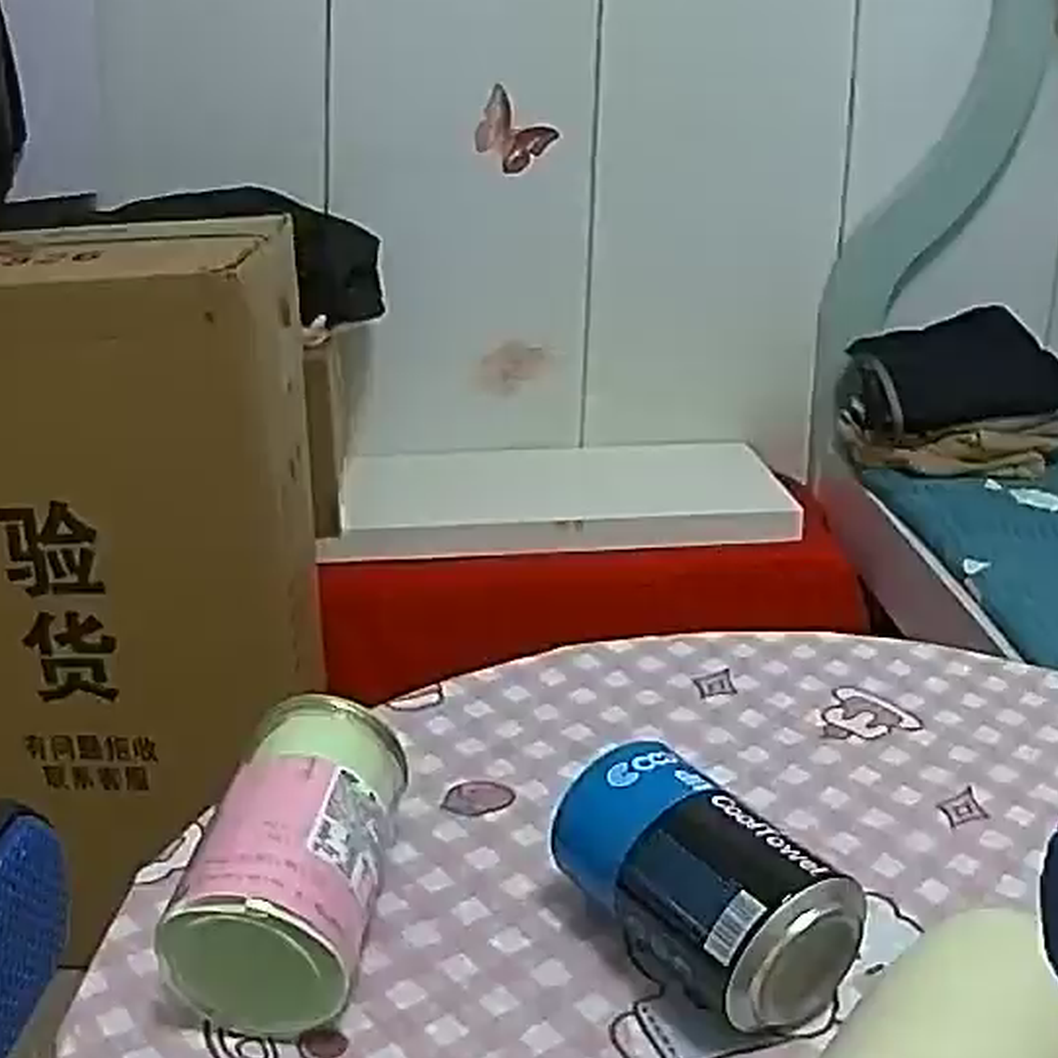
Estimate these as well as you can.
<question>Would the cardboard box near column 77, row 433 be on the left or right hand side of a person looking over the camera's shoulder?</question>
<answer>Left.</answer>
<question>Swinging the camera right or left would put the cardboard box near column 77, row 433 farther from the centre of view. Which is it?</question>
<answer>Right.</answer>
